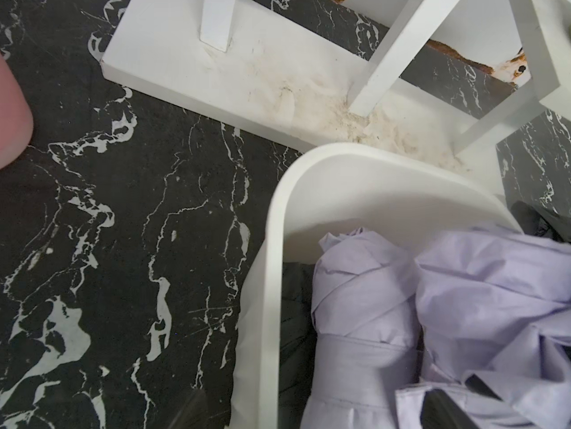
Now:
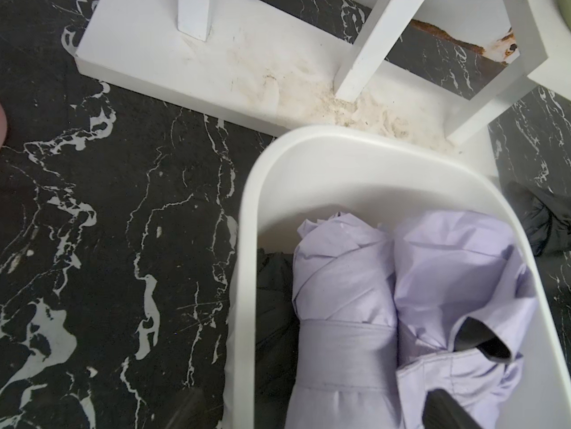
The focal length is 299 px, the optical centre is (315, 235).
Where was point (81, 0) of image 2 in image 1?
[108, 8]
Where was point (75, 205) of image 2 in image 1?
[95, 206]
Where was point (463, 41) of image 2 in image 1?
[473, 60]
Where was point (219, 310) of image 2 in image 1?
[229, 316]
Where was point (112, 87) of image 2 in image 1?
[134, 93]
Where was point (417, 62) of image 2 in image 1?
[427, 80]
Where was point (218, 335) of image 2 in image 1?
[227, 340]
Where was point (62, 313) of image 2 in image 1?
[78, 312]
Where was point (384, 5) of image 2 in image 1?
[402, 25]
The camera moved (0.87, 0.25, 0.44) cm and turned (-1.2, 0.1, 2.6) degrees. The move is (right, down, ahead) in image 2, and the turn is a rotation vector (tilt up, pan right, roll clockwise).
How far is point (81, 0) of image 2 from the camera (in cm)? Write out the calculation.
Match in image 1: (108, 8)
Lens distortion: small, but non-square pixels can throw off triangulation
Estimated depth ≈ 25.5 cm
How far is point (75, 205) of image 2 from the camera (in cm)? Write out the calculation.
Match in image 1: (95, 206)
Lens distortion: small
With the camera's turn undone = (95, 206) rotated by (1.2, -0.1, -2.6) degrees = (93, 210)
Shift in x = 93 - 75 = 18 px
Pixels from centre = 93 - 315 = -222 px
Depth = (focal length · move right - pixels from centre · move ahead) / shift = (299 · 0.87 - (-222) · 0.44) / 18 = (260.13 - (-97.68)) / 18 = 357.81 / 18 = 19.9 cm
